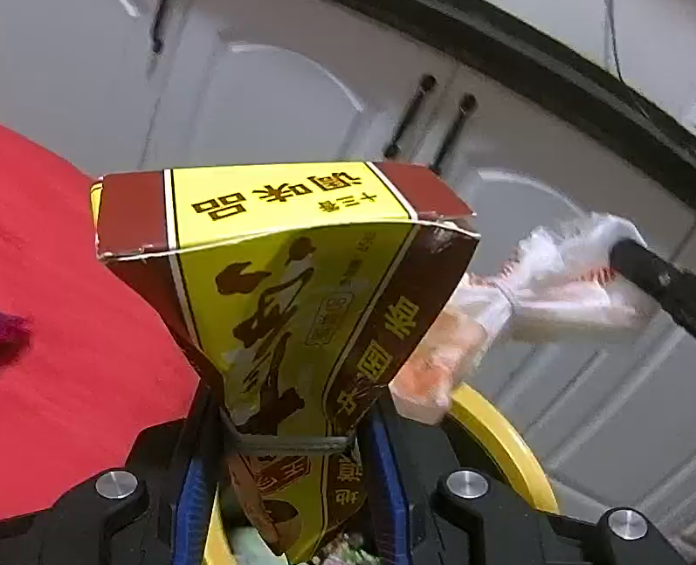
The estimated depth of the bag at pixel (540, 287) from the camera is 262 mm.
A straight line from the yellow-rimmed trash bin at pixel (505, 453) to the bag at pixel (540, 287) would be 189 mm long.
The 3D distance between point (344, 468) and the red flowered tablecloth at pixel (24, 191) comes to 283 mm.
The distance between the lens and the red flowered tablecloth at pixel (24, 191) is 288 mm.
The distance between the camera and the yellow-rimmed trash bin at pixel (505, 453) comes out to 395 mm.
